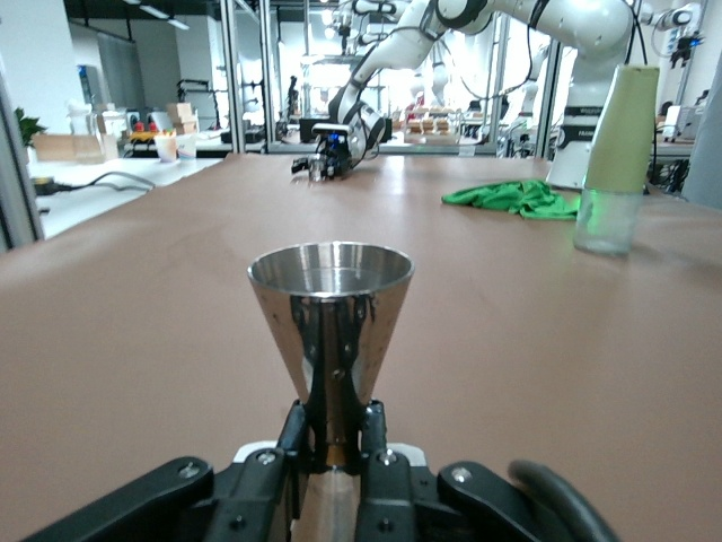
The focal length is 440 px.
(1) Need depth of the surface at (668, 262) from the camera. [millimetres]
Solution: 556 millimetres
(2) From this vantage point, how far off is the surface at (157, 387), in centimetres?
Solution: 30.1 centimetres
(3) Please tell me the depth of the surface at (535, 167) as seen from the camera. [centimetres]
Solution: 141.5 centimetres
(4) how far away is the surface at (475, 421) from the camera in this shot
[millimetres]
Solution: 271 millimetres
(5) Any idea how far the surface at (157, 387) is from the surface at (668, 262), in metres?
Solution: 0.598 metres
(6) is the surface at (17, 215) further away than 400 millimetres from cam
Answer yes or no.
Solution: yes
